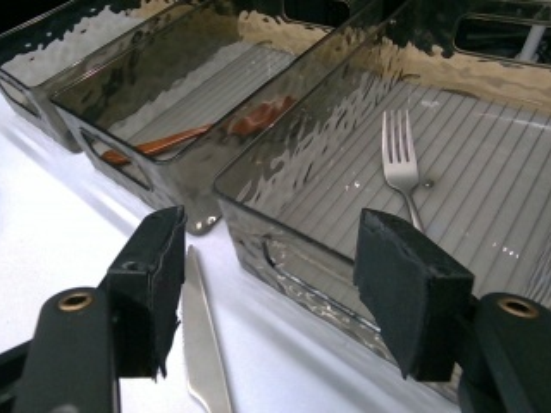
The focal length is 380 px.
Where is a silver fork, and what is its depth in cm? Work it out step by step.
Location: (396, 141)
Edge pixels: (384, 173), (416, 169)
Apparent size = √((416 − 384)² + (173 − 169)²) = 32 px
True size ≈ 2.3 cm
Depth = focal length × true size ÷ apparent size = 380 × 2.3 ÷ 32 = 27.3 cm
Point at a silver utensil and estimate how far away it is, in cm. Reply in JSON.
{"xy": [207, 388], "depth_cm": 20.3}
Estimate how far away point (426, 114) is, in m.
0.312
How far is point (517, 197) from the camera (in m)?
0.245
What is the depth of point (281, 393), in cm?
19.5
